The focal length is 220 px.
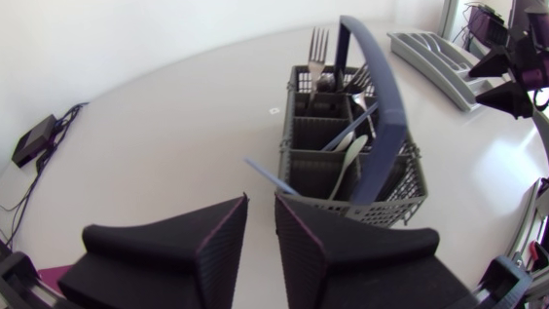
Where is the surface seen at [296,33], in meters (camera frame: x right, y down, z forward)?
(0.080, -0.411, 0.673)

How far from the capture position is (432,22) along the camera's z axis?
0.935 metres

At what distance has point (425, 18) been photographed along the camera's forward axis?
0.891 m

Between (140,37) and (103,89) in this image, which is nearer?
(140,37)

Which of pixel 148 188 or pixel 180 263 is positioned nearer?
pixel 180 263

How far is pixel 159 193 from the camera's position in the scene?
1.087 feet

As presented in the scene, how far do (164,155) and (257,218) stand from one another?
218 mm

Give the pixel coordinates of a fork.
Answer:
(319, 47)

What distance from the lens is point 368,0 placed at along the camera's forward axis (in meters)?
0.713

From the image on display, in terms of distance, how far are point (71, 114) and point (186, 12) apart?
0.509 m

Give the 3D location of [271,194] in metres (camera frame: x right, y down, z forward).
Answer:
(-0.005, 0.059, 0.323)

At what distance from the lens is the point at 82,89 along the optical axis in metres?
0.500

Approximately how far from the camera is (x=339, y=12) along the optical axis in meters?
0.716

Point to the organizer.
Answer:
[445, 62]

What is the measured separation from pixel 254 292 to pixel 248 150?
9.02 inches

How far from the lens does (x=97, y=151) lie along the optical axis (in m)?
0.400

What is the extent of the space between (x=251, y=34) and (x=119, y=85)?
1.583ft

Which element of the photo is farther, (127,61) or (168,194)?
(127,61)

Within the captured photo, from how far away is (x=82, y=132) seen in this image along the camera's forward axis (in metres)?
0.450
